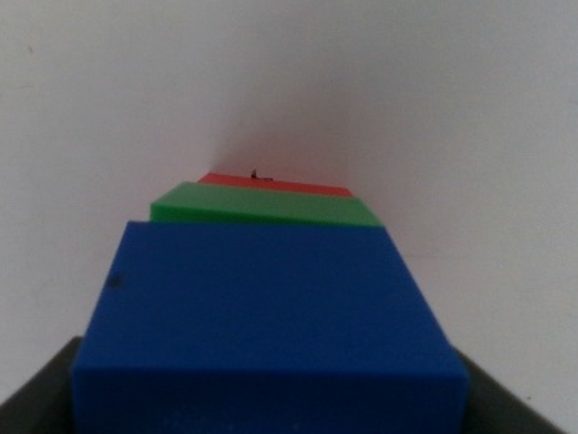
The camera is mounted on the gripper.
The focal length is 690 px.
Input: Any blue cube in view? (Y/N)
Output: Y
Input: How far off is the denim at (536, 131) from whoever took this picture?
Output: I can't tell, because I don't see any denim.
